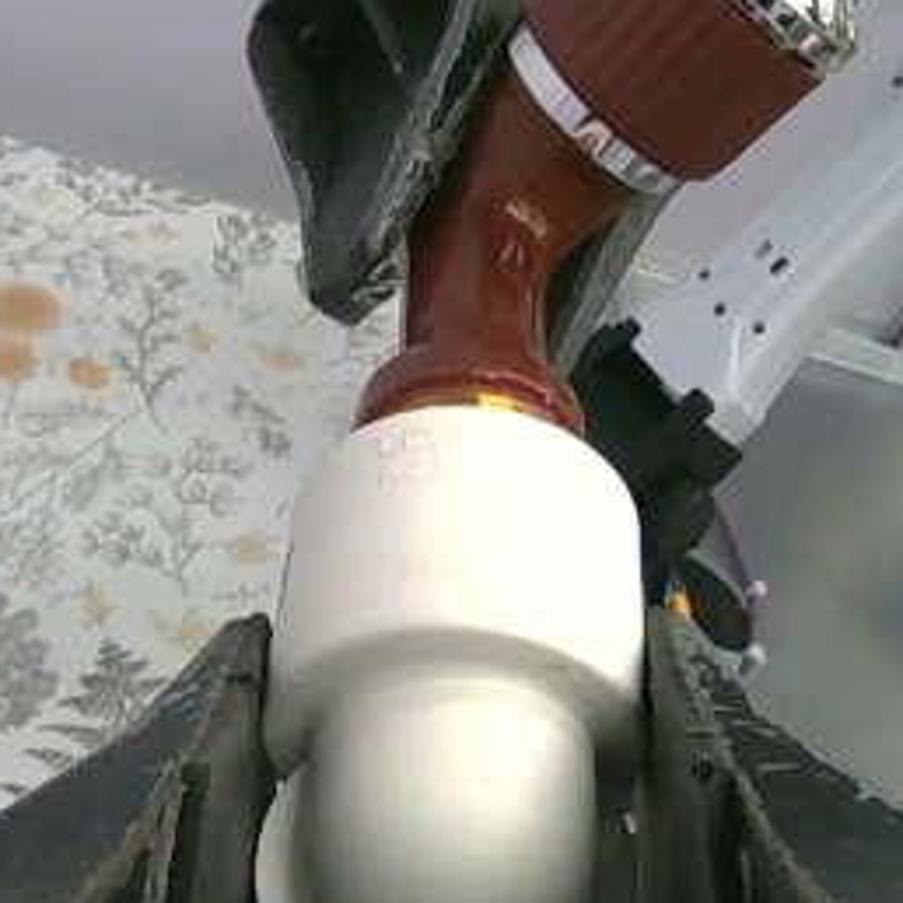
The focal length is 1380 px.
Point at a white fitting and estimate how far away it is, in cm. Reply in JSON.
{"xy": [449, 729], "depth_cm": 10.7}
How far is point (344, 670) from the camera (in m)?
0.121
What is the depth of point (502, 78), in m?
0.188
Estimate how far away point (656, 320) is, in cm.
58.6
